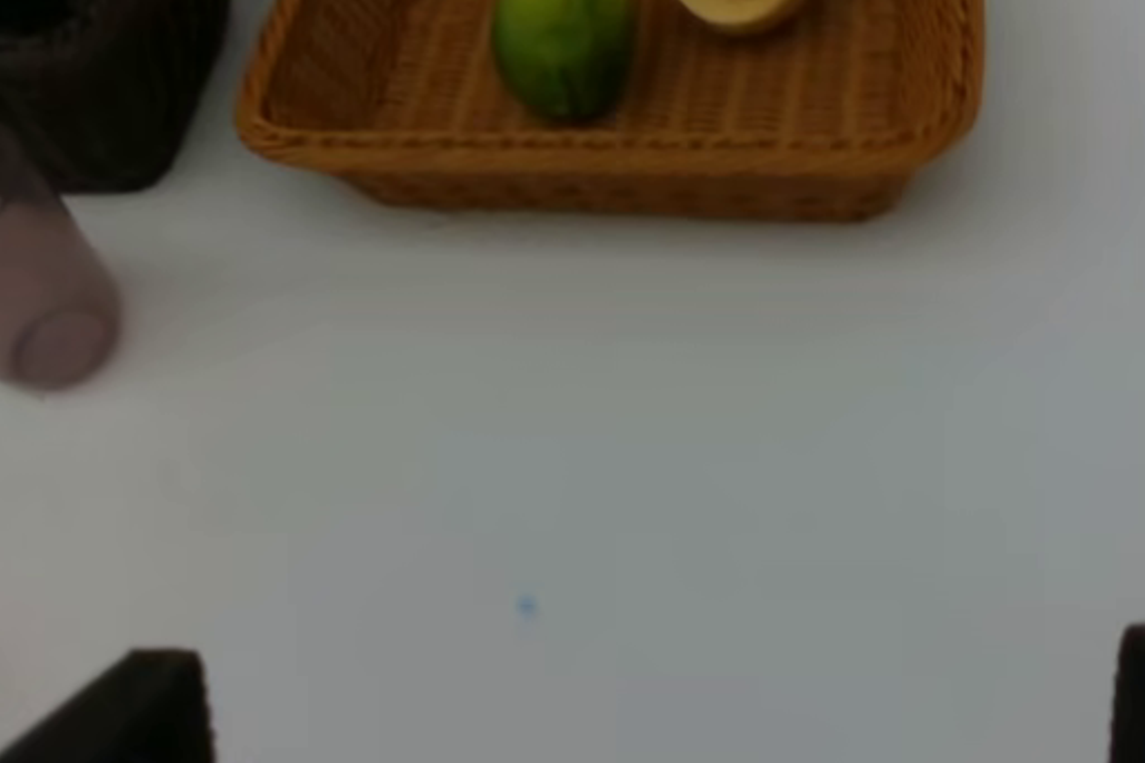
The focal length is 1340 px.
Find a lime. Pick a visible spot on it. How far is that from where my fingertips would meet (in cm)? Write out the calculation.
Where the fingertips would meet: at (665, 710), depth ~ 12.0 cm
Lime: at (563, 21), depth ~ 54.1 cm
Ahead = object depth - fingertip depth = 54.1 - 12.0 = 42.1 cm
Right of the fingertips ~ -2.4 cm
Down from the fingertips ~ -16.9 cm
Straight-line distance = sqrt(ahead**2 + right**2 + down**2) = sqrt(42.1**2 + (-2.4)**2 + (-16.9)**2) = 45.4 cm
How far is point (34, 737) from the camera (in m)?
0.100
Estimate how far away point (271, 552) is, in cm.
49.2
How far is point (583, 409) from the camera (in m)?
0.513
